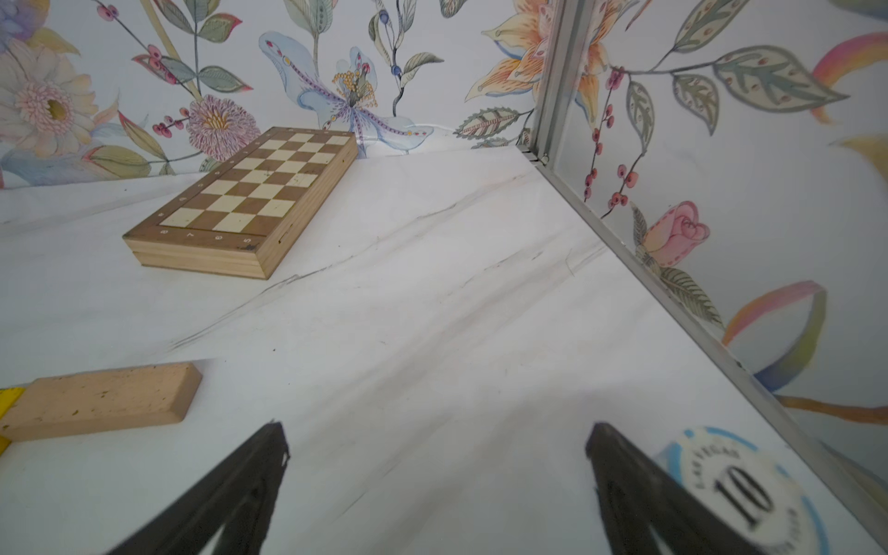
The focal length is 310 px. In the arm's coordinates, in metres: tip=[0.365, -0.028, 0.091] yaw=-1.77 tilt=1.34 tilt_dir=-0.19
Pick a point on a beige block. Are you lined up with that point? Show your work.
Beige block: at (101, 400)
Going straight down, the gripper lands at: (434, 523)
Error right in the image ≈ -0.189 m
Error up in the image ≈ 0.046 m
Image right, in the arm's axes = (cos(yaw), sin(yaw)) = (cos(-1.77), sin(-1.77)) = (-0.198, -0.980)
Image up, in the arm's axes = (-sin(yaw), cos(yaw)) = (0.980, -0.198)
Move = error right × image right + error up × image up = -0.189 × (-0.198, -0.980) + 0.046 × (0.980, -0.198) = (0.083, 0.176) m
Target = tip + move = (0.365, -0.028) + (0.083, 0.176) = (0.448, 0.148) m
Length of the move = √(0.083² + 0.176²) = 0.195 m
Lined up (within 0.02 m)? 0.195 ≥ 0.02, so no
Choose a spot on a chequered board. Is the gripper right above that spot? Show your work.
Chequered board: at (250, 202)
Going straight down, the gripper lands at: (434, 523)
Error right in the image ≈ -0.176 m
Error up in the image ≈ 0.216 m
Image right, in the arm's axes = (cos(yaw), sin(yaw)) = (cos(-1.77), sin(-1.77)) = (-0.198, -0.980)
Image up, in the arm's axes = (-sin(yaw), cos(yaw)) = (0.980, -0.198)
Move = error right × image right + error up × image up = -0.176 × (-0.198, -0.980) + 0.216 × (0.980, -0.198) = (0.247, 0.130) m
Target = tip + move = (0.365, -0.028) + (0.247, 0.130) = (0.612, 0.102) m
Length of the move = √(0.247² + 0.130²) = 0.279 m
Lined up (within 0.02 m)? 0.279 ≥ 0.02, so no
